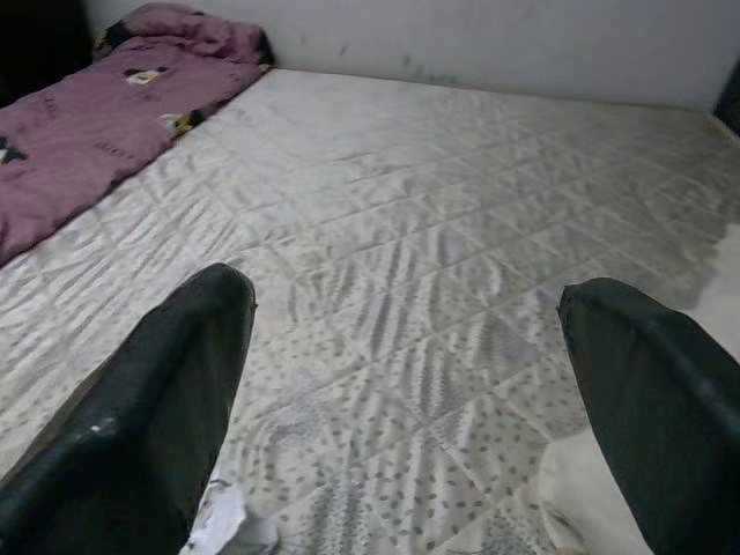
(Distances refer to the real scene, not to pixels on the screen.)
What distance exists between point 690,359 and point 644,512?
0.03 m

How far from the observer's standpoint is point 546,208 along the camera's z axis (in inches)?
32.70

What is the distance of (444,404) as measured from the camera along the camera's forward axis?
51.0cm

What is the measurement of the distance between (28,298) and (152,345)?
0.69 meters

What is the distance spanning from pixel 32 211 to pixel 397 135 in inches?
27.01

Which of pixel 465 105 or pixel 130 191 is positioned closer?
pixel 130 191

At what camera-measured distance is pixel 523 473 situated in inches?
17.95

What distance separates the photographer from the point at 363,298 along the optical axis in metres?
0.63

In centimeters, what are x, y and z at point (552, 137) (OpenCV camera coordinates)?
(42.0, -31.4, 106.3)

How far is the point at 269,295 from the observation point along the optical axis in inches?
24.82

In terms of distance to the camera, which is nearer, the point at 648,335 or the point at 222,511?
the point at 648,335

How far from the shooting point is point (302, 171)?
2.932 feet

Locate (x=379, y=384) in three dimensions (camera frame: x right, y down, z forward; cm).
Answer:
(1.4, 12.2, 52.6)

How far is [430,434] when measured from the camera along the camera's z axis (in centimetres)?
48.1

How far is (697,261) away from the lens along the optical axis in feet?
2.41

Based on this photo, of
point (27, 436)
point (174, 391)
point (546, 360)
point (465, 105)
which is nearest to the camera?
point (174, 391)

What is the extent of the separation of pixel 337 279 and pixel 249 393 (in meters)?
0.21
